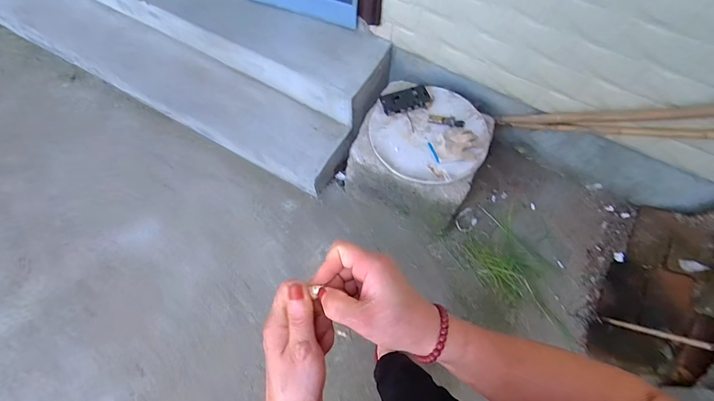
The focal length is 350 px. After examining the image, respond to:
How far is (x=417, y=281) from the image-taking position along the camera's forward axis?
1316 millimetres

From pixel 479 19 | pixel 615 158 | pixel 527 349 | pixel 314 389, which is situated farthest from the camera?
pixel 615 158

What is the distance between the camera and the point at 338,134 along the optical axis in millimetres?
1376

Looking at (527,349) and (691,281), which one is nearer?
(527,349)

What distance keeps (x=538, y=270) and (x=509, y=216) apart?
8.93 inches

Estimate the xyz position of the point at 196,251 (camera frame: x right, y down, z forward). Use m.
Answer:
(-0.591, 0.187, 1.297)

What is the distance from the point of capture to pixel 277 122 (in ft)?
4.610

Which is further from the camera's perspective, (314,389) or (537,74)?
(537,74)

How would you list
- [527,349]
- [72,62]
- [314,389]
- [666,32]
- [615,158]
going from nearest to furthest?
[314,389]
[527,349]
[666,32]
[615,158]
[72,62]

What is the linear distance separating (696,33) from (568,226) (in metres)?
0.755

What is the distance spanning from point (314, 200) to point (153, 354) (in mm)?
747

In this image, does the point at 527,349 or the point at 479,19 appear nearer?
the point at 527,349

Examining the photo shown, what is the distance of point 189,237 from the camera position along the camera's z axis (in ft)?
4.305

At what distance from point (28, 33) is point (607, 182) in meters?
2.469

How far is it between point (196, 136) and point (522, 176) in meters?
1.342

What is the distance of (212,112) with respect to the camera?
1.431 metres

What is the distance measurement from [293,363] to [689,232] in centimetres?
148.4

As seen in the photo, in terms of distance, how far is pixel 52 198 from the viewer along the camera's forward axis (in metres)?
1.328

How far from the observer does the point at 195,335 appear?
119.7 centimetres

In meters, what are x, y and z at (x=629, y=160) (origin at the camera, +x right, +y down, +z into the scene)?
(0.930, -0.138, 1.208)

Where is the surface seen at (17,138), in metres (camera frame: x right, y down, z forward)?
(-1.340, -0.245, 1.389)

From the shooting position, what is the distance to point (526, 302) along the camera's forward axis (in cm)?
126.2

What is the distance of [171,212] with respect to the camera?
133.6cm
